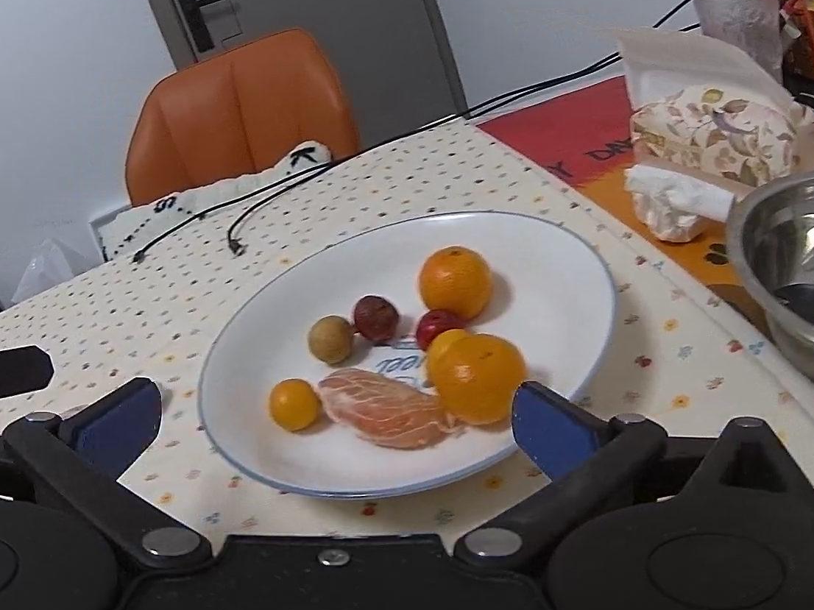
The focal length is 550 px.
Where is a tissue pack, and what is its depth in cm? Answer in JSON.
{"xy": [715, 133], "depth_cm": 28.4}
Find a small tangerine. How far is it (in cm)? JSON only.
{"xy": [294, 404], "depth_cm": 25.1}
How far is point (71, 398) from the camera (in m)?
0.371
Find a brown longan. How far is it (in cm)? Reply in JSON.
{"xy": [330, 338], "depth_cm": 28.7}
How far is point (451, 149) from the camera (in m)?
0.545
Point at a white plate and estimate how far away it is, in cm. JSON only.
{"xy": [575, 252], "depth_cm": 25.7}
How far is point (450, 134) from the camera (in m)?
0.585
